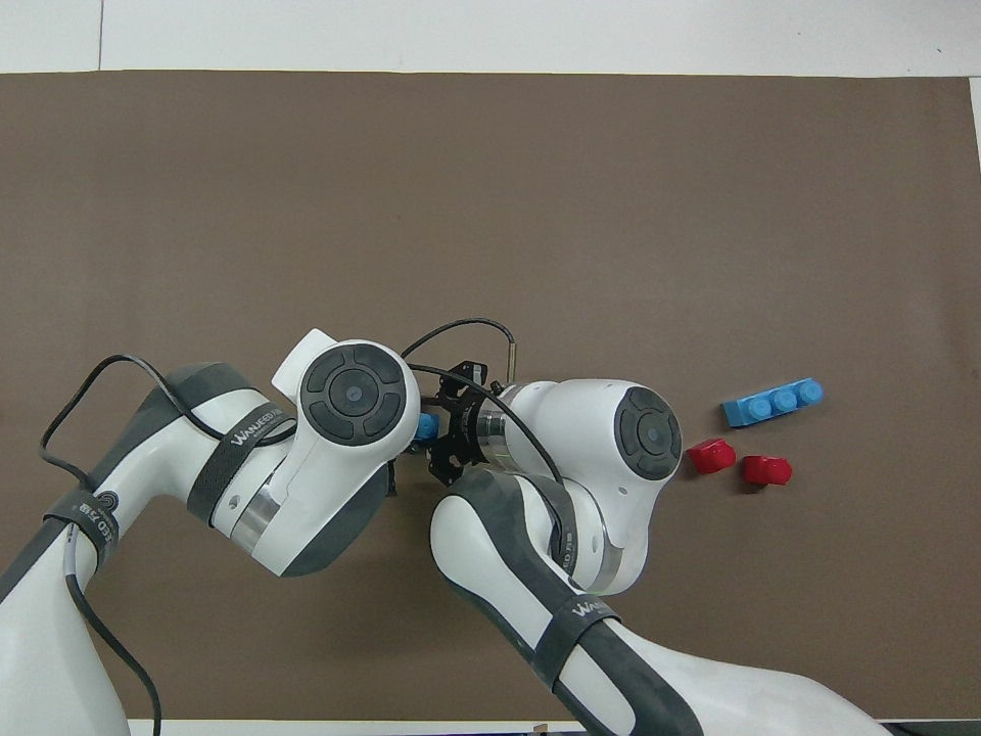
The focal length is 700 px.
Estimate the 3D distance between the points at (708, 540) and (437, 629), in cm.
34.0
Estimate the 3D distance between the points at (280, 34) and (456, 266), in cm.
38.1
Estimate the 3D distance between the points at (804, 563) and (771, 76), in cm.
61.0
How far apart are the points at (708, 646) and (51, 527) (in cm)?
73.7
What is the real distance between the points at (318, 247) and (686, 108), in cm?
50.1
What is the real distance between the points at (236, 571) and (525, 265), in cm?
51.5
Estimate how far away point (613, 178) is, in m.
0.885
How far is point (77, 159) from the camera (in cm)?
88.5
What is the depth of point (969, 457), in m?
0.844
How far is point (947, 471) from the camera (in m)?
0.844
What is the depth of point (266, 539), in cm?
47.6
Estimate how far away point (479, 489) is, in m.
0.517
